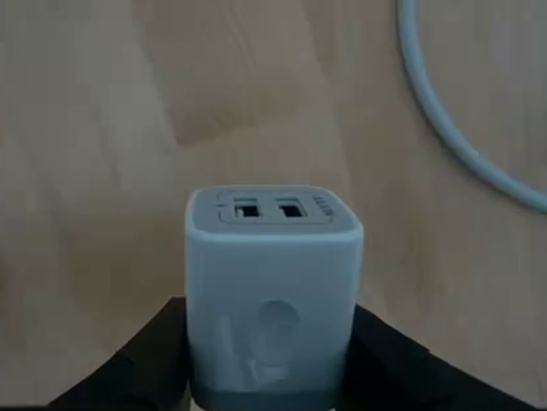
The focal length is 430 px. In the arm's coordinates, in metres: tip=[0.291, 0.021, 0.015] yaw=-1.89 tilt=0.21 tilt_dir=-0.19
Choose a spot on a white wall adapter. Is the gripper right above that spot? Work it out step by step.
White wall adapter: pixel (275, 297)
Where the gripper would land: (259, 310)
Gap right in the picture ≈ 0.001 m
Gap up in the picture ≈ 0.013 m
Picture right, in the arm's axes = (cos(yaw), sin(yaw)) = (cos(-1.89), sin(-1.89)) = (-0.314, -0.949)
Picture up, in the arm's axes = (-sin(yaw), cos(yaw)) = (0.949, -0.314)
Move = gap right × picture right + gap up × picture up = 0.001 × (-0.314, -0.949) + 0.013 × (0.949, -0.314) = (0.012, -0.005) m
Goal = tip + move = (0.291, 0.021) + (0.012, -0.005) = (0.303, 0.016) m
Distance to move = √(0.012² + (-0.005)²) = 0.013 m
Lined up (within 0.02 m)? 0.013 < 0.02, so yes
